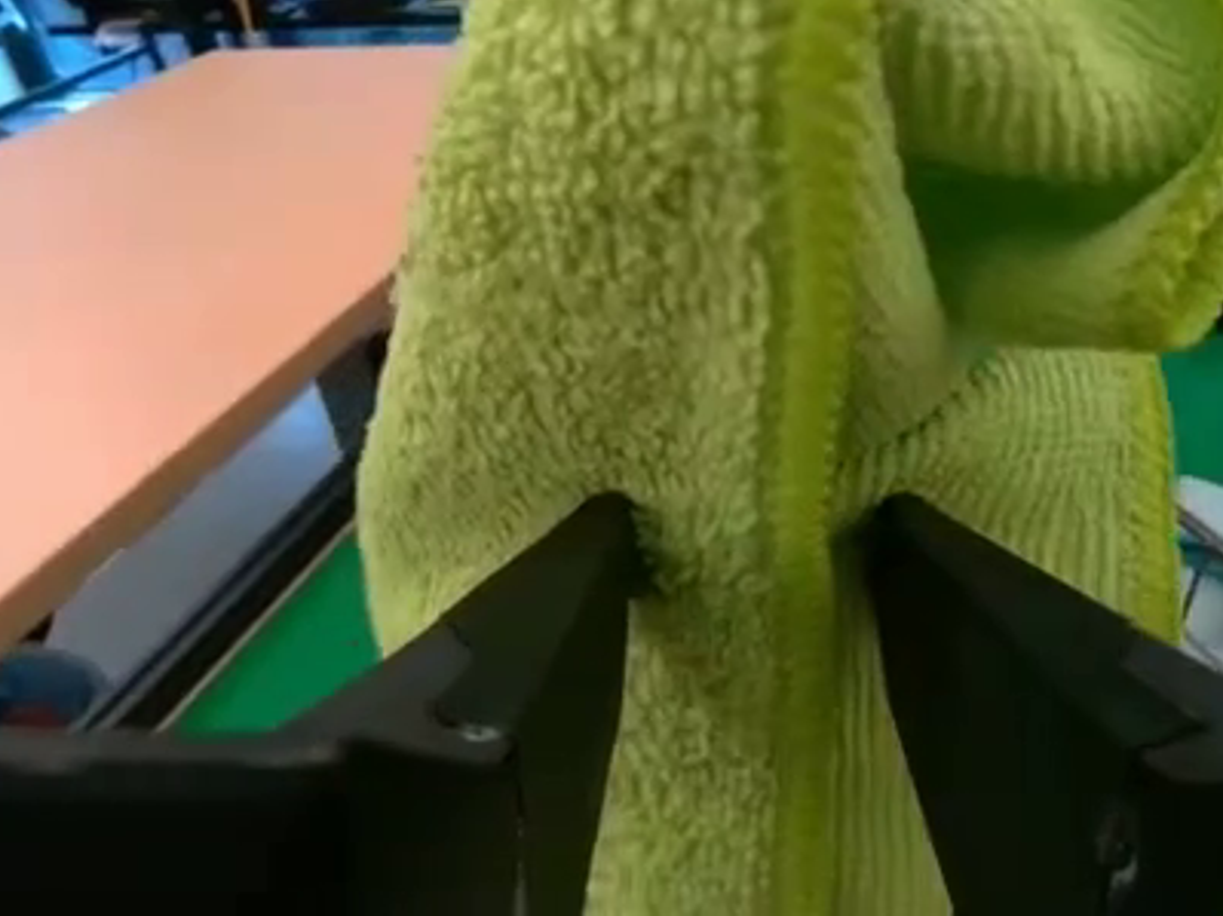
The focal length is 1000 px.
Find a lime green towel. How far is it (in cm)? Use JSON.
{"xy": [844, 191], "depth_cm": 8.4}
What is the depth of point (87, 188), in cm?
104.6
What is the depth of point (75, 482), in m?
0.580
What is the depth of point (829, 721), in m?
0.104
